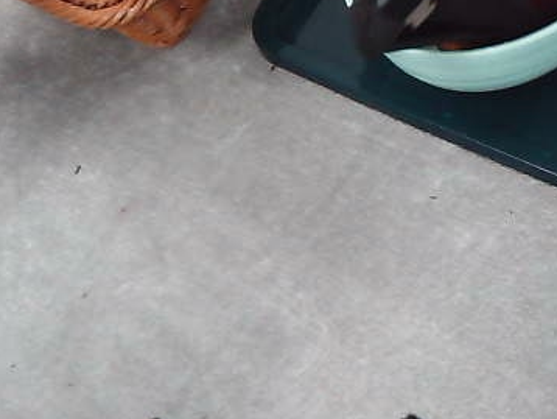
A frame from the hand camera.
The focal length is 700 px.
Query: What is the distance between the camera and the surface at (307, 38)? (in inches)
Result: 15 inches
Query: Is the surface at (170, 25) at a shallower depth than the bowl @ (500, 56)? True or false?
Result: false
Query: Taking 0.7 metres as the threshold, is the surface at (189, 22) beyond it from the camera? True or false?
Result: false
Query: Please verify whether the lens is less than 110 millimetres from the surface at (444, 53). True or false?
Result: false
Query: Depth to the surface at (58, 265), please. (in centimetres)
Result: 37 centimetres
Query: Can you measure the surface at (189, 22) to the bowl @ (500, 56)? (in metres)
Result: 0.20 metres
